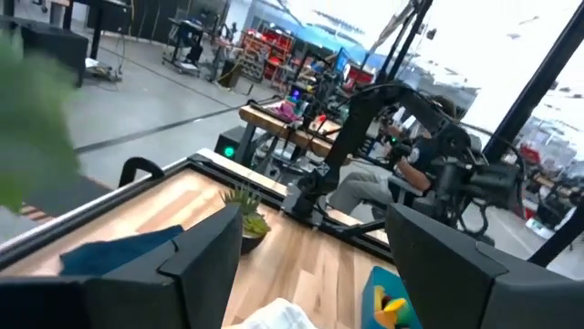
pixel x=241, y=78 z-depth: 5423 millimeters
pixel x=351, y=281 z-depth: 703 millimeters
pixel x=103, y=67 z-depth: 3970 millimeters
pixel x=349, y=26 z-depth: 4518 millimeters
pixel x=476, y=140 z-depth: 550 millimeters
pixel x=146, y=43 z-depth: 5657 millimeters
